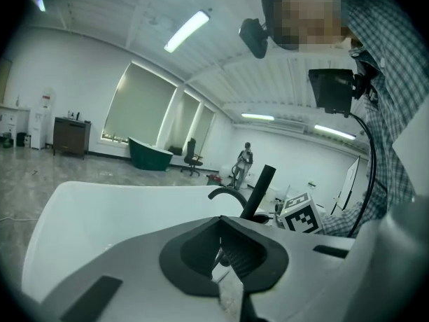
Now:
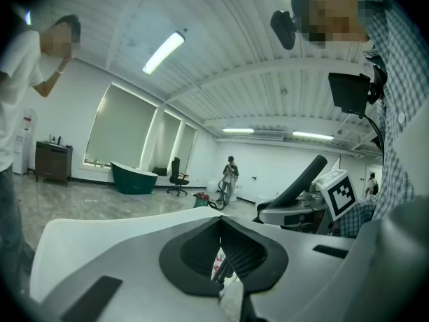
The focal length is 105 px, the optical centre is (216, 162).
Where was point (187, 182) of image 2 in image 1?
[201, 163]
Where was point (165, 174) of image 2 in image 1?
[180, 154]
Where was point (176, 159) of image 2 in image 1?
[192, 140]
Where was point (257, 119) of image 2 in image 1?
[279, 107]
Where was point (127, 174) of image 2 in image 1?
[144, 150]
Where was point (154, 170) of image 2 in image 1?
[170, 149]
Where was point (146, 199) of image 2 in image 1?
[160, 176]
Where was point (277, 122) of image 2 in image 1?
[299, 113]
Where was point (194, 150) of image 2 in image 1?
[211, 133]
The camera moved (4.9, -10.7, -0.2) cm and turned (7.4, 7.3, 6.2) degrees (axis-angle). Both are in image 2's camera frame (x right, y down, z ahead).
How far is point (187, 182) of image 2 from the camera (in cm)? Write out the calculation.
Same point in image 1: (201, 163)
Lens distortion: small
Without the rotation = (201, 163) rotated by (-7.4, -7.3, -6.2) degrees = (188, 179)
Disparity in y = 179 - 182 = -3 px, too small to triangulate
Depth by eye: about 404.8 cm
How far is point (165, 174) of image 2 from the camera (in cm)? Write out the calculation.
Same point in image 1: (180, 154)
Lens distortion: small
Without the rotation = (180, 154) rotated by (-7.4, -7.3, -6.2) degrees = (164, 172)
Disparity in y = 172 - 174 = -2 px, too small to triangulate
Depth by eye: about 408.2 cm
